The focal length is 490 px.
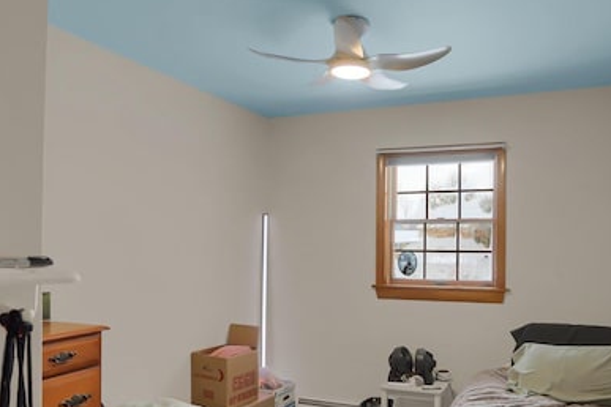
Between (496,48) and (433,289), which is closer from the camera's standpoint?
(496,48)

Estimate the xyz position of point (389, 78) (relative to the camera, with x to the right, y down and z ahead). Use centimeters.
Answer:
(55, -79, 316)

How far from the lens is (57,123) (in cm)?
293

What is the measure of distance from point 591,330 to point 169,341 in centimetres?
287

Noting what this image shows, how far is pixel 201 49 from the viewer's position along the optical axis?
10.2 feet

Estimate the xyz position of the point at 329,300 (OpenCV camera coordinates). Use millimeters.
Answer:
(219, 841, 4189)

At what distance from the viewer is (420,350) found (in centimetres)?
348

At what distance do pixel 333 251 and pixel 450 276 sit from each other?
102 centimetres

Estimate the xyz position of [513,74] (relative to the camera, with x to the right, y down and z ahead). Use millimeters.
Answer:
(1410, -863, 3237)

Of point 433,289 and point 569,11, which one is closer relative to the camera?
point 569,11

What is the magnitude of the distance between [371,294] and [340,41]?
2148 mm

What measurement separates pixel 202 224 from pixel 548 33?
267cm

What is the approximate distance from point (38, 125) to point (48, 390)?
1.45 metres

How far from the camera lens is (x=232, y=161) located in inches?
165

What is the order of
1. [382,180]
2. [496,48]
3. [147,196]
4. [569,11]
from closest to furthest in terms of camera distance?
[569,11]
[496,48]
[147,196]
[382,180]

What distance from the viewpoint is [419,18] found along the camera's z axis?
2.54 metres

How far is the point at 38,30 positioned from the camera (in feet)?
4.01

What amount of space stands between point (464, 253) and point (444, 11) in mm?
1970

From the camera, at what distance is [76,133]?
3024mm

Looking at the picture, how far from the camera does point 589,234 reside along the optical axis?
3277 millimetres

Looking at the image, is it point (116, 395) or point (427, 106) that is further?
point (427, 106)

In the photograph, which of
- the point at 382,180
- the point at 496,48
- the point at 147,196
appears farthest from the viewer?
the point at 382,180

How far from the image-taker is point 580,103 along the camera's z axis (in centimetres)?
340
